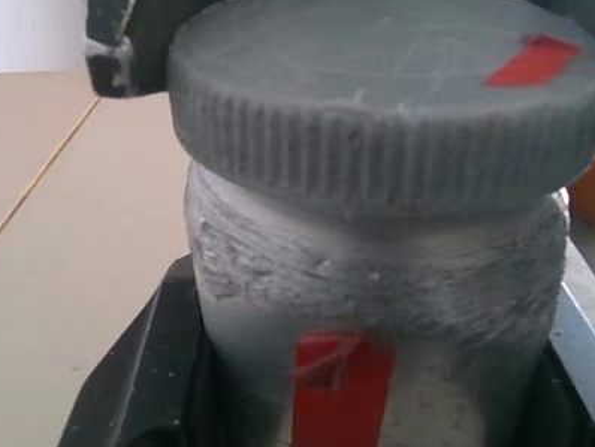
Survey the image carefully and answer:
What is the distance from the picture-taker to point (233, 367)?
0.215ft

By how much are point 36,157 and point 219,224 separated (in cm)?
49.3

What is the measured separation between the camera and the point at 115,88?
0.181 ft

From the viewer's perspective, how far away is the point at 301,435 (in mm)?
63

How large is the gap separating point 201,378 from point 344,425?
0.053ft

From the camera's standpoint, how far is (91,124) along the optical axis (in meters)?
0.56

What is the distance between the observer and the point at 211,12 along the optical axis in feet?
0.21

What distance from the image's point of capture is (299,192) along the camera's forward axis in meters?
0.05

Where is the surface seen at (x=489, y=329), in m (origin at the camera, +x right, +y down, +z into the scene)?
(0.019, 0.011, 0.058)

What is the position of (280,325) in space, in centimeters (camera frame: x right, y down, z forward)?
(-0.2, 1.0, 5.9)

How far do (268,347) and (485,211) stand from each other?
1.00 inches

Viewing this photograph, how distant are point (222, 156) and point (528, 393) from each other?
0.04 meters

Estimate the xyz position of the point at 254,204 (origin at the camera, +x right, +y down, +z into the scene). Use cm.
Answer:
(-0.4, -0.2, 5.6)

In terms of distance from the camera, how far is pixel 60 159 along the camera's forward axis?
496 mm

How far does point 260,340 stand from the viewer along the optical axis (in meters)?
0.06

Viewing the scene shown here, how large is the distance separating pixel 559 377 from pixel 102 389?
0.05 metres

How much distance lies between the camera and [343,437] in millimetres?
62
